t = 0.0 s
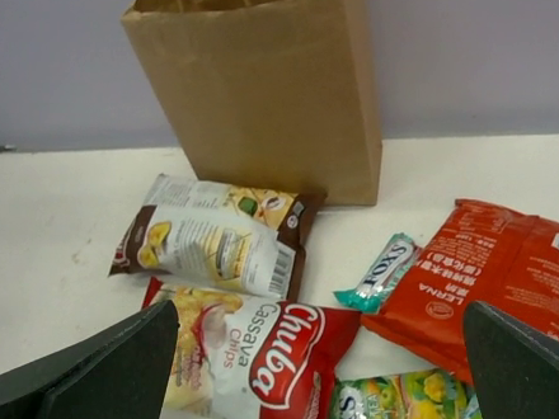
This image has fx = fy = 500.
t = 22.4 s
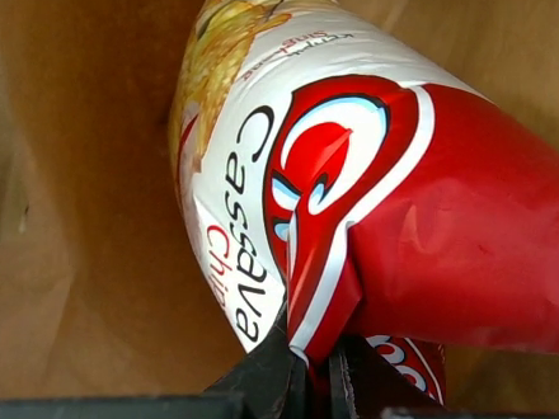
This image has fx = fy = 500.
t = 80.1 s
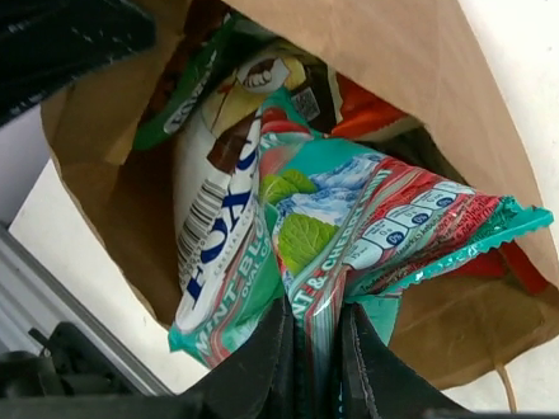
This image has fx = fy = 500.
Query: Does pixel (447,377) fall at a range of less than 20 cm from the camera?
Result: No
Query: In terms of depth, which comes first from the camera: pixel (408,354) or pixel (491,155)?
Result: The nearer one is pixel (491,155).
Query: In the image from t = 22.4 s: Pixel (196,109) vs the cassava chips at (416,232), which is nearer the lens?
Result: Should be the cassava chips at (416,232).
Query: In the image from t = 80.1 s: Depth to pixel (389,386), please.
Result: About 8.0 cm.
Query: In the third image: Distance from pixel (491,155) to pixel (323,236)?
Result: approx 13.5 cm
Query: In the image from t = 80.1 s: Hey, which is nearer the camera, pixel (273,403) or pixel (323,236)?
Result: It's pixel (273,403).
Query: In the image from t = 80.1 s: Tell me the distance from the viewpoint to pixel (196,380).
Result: It's roughly 49.3 cm from the lens.
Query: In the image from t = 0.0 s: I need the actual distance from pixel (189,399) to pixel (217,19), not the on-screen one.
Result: The distance is about 39.1 cm.
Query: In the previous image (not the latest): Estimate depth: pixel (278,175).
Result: I'd say 12.0 cm.
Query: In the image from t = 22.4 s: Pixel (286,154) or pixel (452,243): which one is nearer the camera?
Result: I'd say pixel (452,243).
